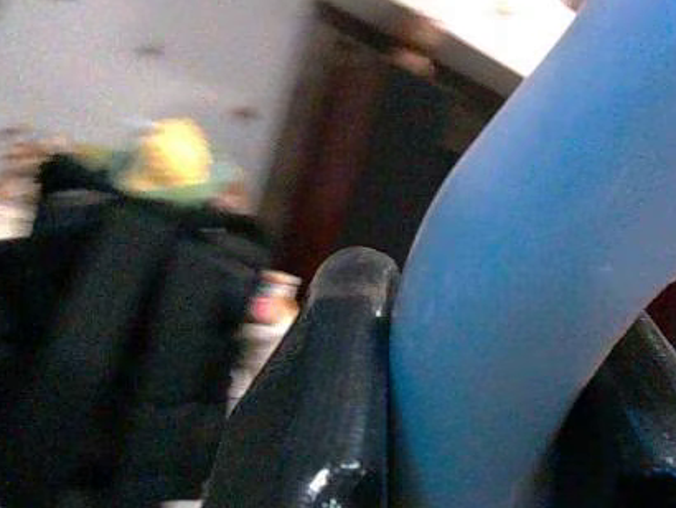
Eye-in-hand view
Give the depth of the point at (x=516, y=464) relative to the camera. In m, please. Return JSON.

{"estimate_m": 0.066}

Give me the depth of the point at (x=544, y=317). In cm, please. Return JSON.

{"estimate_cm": 5.9}

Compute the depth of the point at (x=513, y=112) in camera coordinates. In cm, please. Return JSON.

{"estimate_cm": 6.2}

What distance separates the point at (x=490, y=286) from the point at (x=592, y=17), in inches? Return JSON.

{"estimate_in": 1.0}

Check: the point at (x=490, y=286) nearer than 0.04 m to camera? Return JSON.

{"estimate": false}

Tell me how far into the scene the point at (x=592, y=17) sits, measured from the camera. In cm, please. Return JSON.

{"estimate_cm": 5.9}

